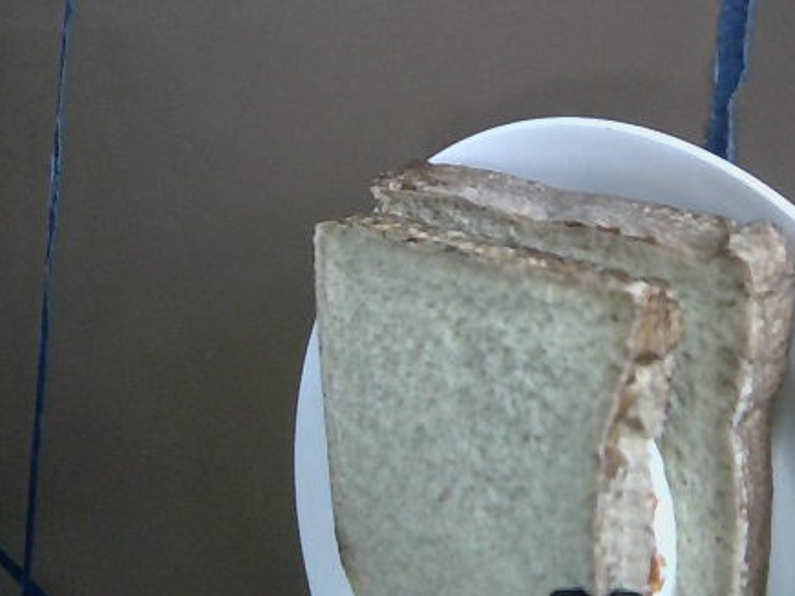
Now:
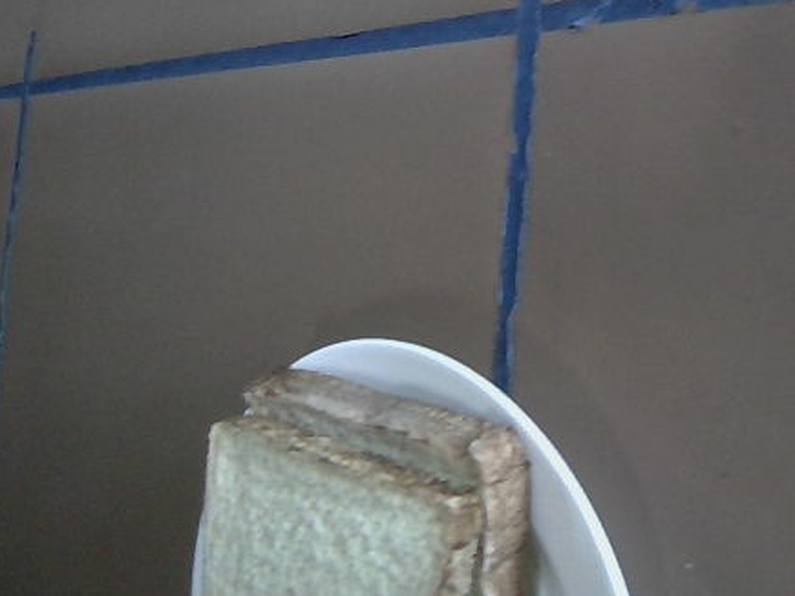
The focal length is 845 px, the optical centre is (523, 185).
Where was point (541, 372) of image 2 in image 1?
[780, 170]
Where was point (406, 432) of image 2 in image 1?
[617, 229]
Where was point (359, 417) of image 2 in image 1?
[538, 214]
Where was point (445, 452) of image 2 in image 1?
[682, 253]
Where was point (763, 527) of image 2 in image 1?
out of view
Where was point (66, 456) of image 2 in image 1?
[134, 294]
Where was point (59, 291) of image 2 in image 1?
[122, 110]
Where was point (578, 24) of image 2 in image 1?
out of view
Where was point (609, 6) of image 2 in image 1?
out of view
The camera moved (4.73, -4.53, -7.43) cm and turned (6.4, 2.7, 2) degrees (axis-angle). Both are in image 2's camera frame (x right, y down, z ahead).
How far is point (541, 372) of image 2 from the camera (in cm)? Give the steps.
Match in image 1: (780, 170)
Lens distortion: small
With the camera's turn undone = (780, 170) rotated by (-6.4, -2.7, -2) degrees = (739, 256)
Parallax in x = 739 - 541 = 198 px
Pixels from centre = 739 - 523 = 216 px
Depth = (focal length * move right - pixels from centre * move ahead) / parallax = (845 * 4.73 - 216 * (-7.43)) / 198 = (3996.85 - (-1604.88)) / 198 = 5601.73 / 198 = 28.3 cm
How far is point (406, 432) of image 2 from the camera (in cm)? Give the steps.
Match in image 1: (617, 229)
Lens distortion: small
With the camera's turn undone = (617, 229) rotated by (-6.4, -2.7, -2) degrees = (581, 322)
Parallax in x = 581 - 406 = 175 px
Pixels from centre = 581 - 523 = 58 px
Depth = (focal length * move right - pixels from centre * move ahead) / parallax = (845 * 4.73 - 58 * (-7.43)) / 175 = (3996.85 - (-430.94)) / 175 = 4427.79 / 175 = 25.3 cm
